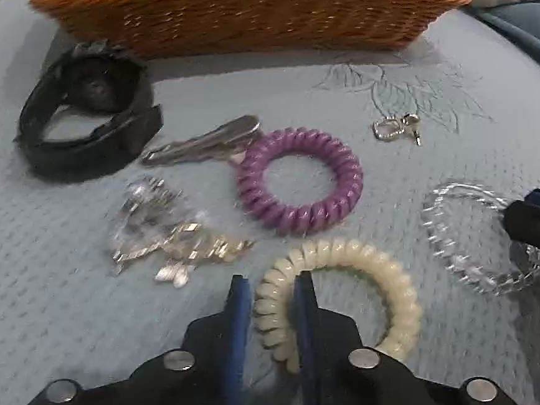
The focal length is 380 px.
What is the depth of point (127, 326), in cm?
11.6
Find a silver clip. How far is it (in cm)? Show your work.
Position in the image: (233, 136)
Edges: (153, 166), (260, 128)
Span in the image = sqrt((260 - 153)^2 + (166 - 128)^2) = 114 px
True span ≈ 5.1 cm
Distance = focal length * true span / span in the image = 380 * 5.1 / 114 = 17.0 cm
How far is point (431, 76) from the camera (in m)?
0.24
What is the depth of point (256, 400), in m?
0.10
